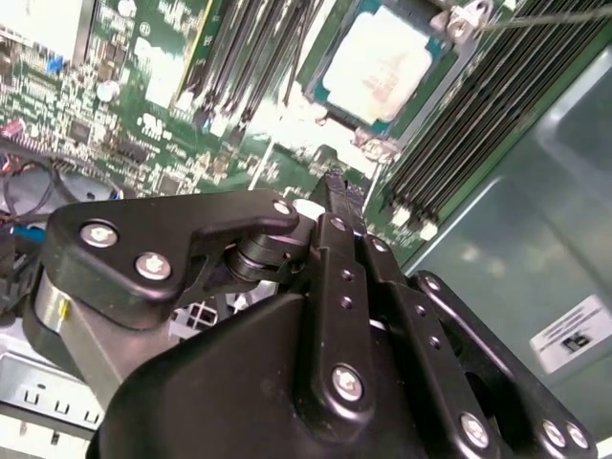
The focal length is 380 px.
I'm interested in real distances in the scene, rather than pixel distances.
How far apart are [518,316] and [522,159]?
8.9 cm

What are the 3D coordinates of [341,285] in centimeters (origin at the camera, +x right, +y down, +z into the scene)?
(0.9, 1.3, 8.8)

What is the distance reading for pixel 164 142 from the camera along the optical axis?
22.3 centimetres

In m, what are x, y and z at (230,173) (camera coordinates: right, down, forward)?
(-0.045, -0.033, 0.232)

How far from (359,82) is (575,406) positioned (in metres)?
0.16

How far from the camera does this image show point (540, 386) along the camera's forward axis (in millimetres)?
93

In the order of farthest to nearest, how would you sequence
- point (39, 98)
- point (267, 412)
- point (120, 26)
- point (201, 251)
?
point (39, 98) → point (120, 26) → point (201, 251) → point (267, 412)

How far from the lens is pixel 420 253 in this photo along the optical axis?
25.2 cm

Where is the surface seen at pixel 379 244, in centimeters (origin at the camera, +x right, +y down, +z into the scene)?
(2.5, 0.6, 12.9)

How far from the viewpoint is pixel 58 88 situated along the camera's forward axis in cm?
20.8

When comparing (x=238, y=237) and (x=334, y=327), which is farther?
(x=238, y=237)

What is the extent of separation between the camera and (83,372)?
0.227 feet

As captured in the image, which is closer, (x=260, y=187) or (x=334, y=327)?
(x=334, y=327)

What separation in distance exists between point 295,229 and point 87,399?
0.21 m

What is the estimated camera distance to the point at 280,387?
0.212ft

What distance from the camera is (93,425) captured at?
248 mm

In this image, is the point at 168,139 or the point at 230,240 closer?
the point at 230,240

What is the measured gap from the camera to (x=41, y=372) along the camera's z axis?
0.22 metres

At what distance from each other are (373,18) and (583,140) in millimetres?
113

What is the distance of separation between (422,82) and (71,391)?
270 mm

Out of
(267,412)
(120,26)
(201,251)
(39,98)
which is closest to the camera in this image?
(267,412)

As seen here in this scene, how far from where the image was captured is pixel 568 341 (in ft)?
0.45

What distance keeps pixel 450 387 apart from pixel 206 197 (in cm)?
7.2
